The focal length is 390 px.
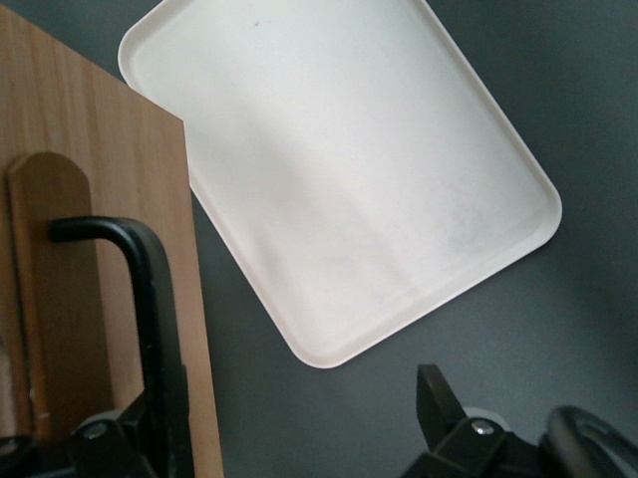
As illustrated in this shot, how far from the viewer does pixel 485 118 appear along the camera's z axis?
0.329 m

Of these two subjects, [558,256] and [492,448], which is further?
[558,256]

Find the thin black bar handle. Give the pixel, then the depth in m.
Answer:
(160, 300), 0.112 m

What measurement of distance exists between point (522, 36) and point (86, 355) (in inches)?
14.92

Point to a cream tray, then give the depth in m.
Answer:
(339, 169), 0.352 m

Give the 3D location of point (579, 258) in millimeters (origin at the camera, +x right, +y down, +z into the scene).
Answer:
(217, 16, 323)

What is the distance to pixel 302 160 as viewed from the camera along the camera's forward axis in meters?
0.357

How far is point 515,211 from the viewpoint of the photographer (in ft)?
1.078

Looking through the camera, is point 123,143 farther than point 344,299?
No

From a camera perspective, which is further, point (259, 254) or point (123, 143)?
point (259, 254)

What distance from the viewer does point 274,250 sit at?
365 millimetres

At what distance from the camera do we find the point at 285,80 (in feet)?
1.170

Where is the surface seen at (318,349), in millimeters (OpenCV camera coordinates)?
(-5, 103, 362)

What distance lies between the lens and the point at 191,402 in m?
0.197

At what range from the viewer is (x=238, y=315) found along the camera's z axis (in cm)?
37.6

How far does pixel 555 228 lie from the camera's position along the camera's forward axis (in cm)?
32.2

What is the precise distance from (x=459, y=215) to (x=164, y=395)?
28.8 cm

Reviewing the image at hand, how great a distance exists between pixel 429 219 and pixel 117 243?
10.89 inches

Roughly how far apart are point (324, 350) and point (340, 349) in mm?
15
